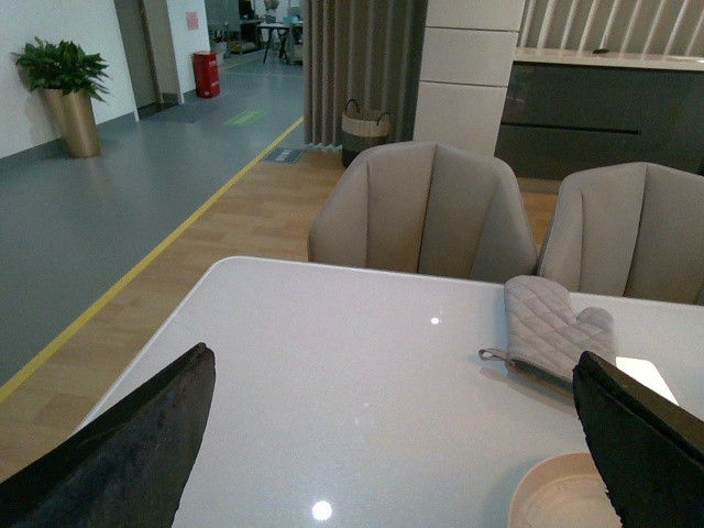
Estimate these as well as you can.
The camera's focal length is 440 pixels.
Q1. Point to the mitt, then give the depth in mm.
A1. (548, 330), 616 millimeters

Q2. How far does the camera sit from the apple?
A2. No apple in view, so I can't say.

